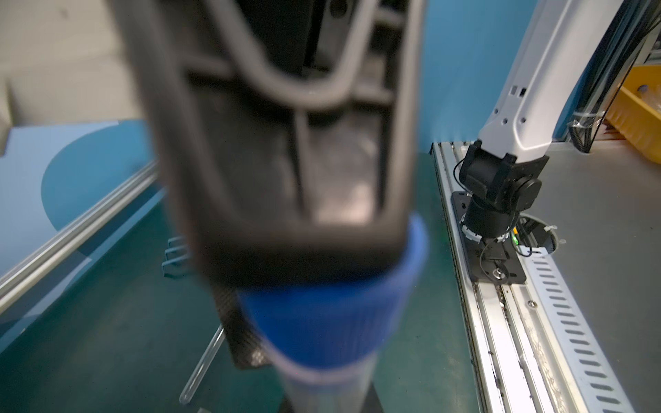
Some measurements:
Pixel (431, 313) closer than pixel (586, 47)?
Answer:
No
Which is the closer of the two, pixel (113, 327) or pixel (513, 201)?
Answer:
Pixel (513, 201)
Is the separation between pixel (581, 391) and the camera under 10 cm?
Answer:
No
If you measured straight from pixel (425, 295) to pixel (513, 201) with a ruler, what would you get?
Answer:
16.3 cm
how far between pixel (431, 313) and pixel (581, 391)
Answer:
15.8 cm
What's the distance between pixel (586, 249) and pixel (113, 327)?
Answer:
75.2 cm
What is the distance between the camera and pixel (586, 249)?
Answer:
35.8 cm
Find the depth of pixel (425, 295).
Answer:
34.0 cm
